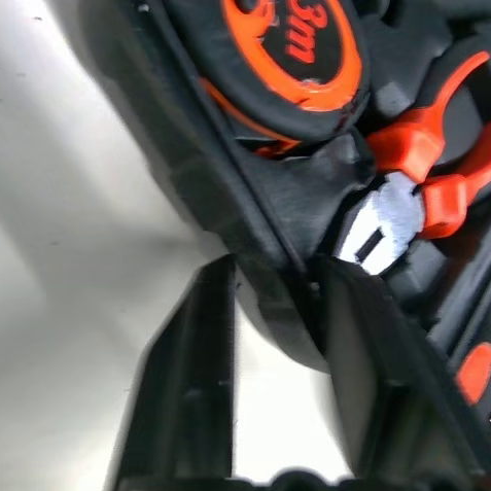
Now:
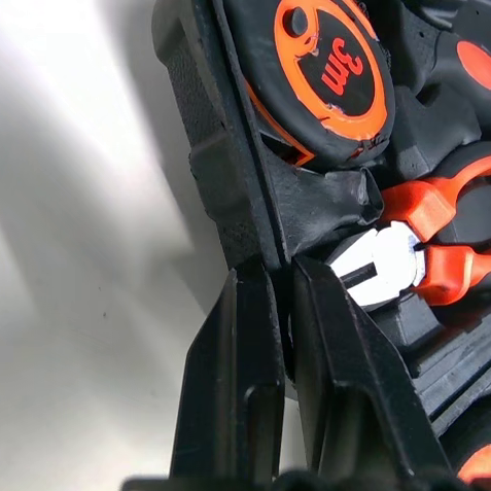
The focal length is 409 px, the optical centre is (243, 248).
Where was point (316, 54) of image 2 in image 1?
moved
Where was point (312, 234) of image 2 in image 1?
moved
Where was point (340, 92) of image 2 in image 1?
moved
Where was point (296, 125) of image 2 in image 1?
moved
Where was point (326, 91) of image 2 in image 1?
moved
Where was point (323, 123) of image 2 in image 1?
moved
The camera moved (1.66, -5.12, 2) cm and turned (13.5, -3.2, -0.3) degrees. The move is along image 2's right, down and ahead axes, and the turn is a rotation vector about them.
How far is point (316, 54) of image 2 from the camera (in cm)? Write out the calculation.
Same point in image 1: it moved, so can't triangulate
Depth: about 10.4 cm
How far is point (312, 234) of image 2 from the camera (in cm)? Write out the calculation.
Same point in image 1: it moved, so can't triangulate
Depth: about 10.2 cm
